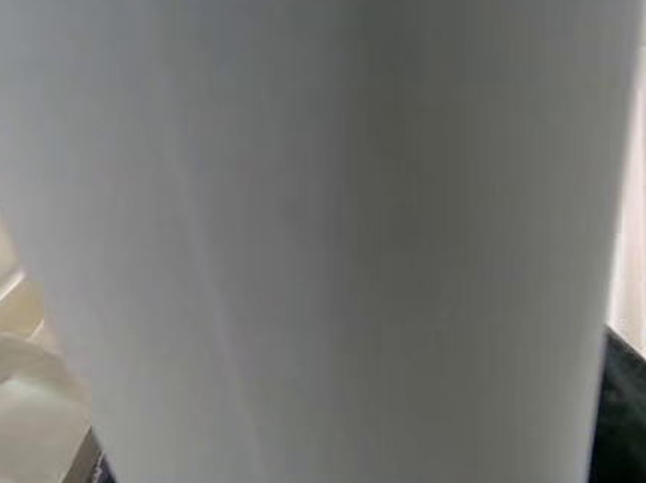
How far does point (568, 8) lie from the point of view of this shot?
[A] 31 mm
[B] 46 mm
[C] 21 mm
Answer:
[B] 46 mm
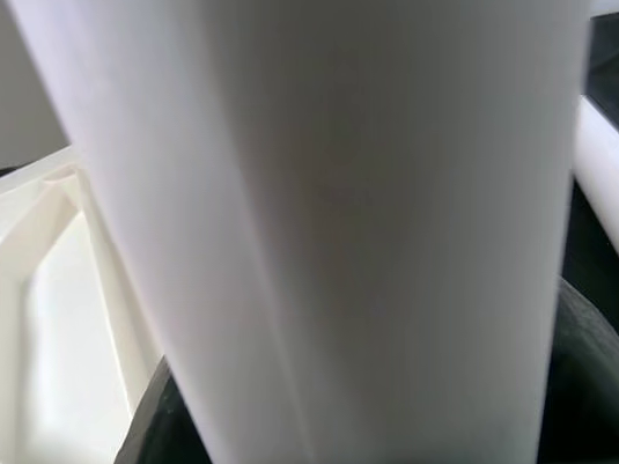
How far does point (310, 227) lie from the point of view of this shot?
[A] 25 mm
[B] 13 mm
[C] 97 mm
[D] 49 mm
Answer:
[D] 49 mm
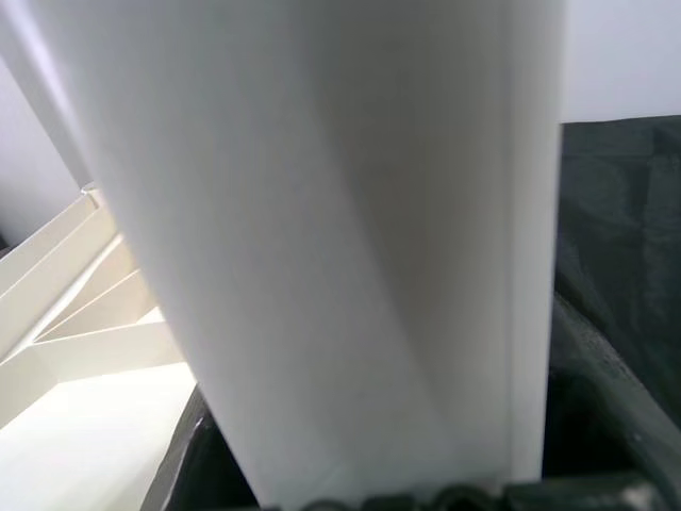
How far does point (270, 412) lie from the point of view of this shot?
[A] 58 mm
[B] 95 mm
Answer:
[A] 58 mm
